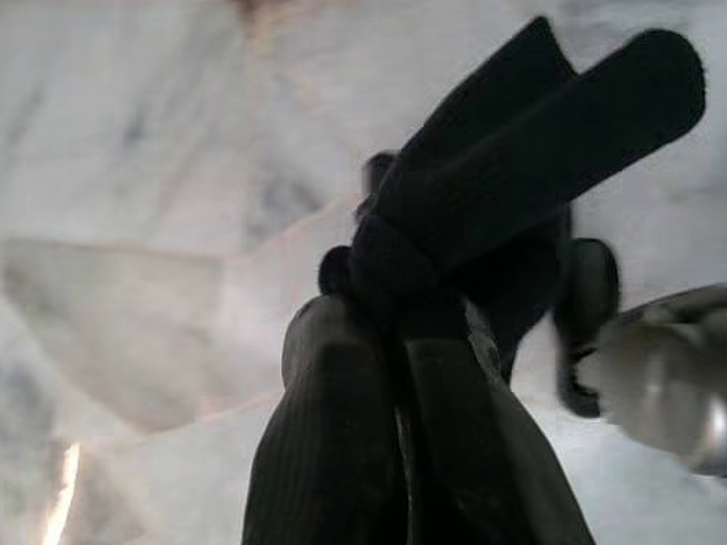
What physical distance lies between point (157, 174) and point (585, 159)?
750mm

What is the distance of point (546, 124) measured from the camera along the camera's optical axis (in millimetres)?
79

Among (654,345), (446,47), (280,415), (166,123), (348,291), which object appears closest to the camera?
(280,415)

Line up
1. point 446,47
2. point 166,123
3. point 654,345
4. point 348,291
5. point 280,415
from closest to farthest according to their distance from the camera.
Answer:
point 280,415, point 348,291, point 654,345, point 446,47, point 166,123

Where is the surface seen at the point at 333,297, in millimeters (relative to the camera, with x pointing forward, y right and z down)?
(88, -5, 4)

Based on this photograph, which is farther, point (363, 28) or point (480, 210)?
point (363, 28)

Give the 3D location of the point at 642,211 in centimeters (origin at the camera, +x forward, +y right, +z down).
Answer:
(60.7, 29.8, -6.5)

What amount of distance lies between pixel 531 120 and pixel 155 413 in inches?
32.81

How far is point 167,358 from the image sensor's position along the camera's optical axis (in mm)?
788

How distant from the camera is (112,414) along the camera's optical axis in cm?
82.2

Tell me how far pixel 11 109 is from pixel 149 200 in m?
0.285

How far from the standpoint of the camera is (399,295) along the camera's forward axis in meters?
0.082

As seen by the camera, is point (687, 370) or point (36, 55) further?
point (36, 55)

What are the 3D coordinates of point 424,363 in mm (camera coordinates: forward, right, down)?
(67, 7, 11)

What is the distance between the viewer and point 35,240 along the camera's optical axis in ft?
2.689

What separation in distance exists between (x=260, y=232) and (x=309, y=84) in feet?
0.631

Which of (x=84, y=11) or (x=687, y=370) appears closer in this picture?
(x=687, y=370)

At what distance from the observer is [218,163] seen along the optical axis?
71.4cm

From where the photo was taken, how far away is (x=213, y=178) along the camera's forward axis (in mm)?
720

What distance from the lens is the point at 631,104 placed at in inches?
3.08

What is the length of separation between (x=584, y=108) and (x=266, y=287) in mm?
664

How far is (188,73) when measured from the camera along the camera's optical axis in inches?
28.33
